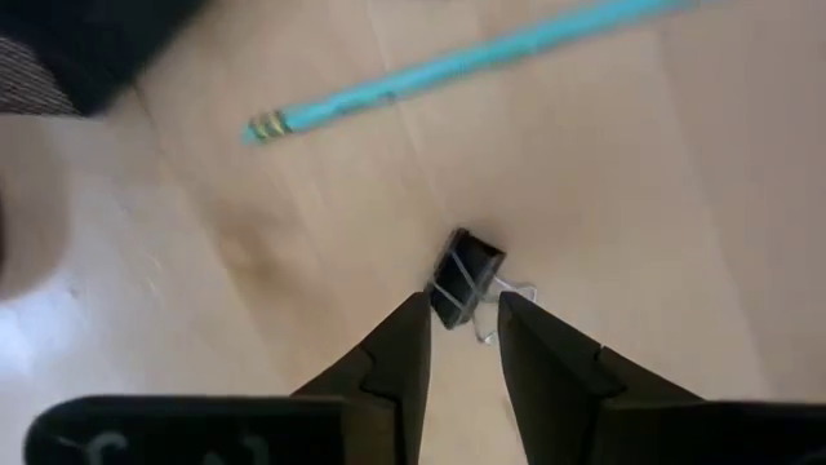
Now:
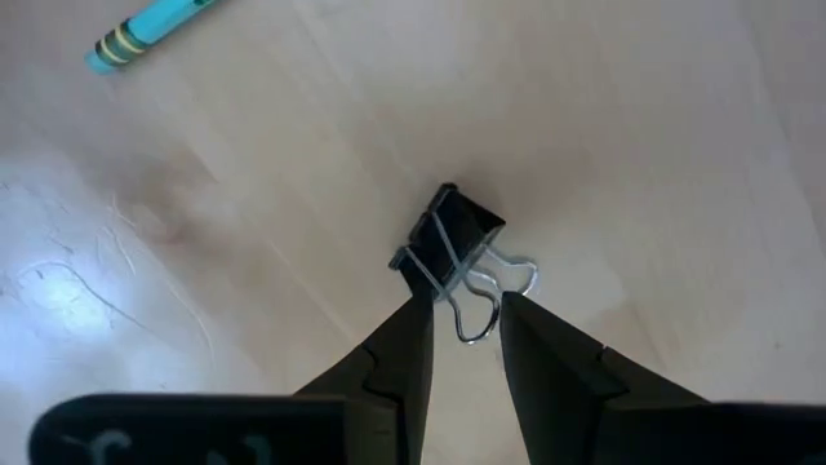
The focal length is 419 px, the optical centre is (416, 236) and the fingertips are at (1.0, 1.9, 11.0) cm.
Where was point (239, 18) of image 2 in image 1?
[366, 124]
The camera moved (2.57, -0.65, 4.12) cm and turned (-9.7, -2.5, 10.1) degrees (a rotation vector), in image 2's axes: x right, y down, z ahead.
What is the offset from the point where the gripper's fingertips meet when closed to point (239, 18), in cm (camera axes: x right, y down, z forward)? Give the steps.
Match in image 1: (366, 124)
Lens distortion: small
Without the rotation = (366, 124) rotated by (9.7, 2.5, -10.1) degrees = (356, 55)
Shift in x = 356 - 239 = 117 px
Pixels from centre = 356 - 416 = -60 px
Depth = (focal length × move right - pixels from centre × move ahead) / shift = (419 × 2.57 - (-60) × 4.12) / 117 = (1076.83 - (-247.2)) / 117 = 1324.03 / 117 = 11.3 cm
Right of the camera = (x - centre x) × depth / focal length = (239 - 416) × 11.3 / 419 = -4.8 cm
Down from the camera = (y - centre y) × depth / focal length = (18 - 236) × 11.3 / 419 = -5.9 cm
From the fingertips = (right, down, depth) - fingertips = (-4.8, -5.9, 11.3) - (1.0, 1.9, 11.0) = (-5.8, -7.8, 0.3) cm
Between the fingers? no
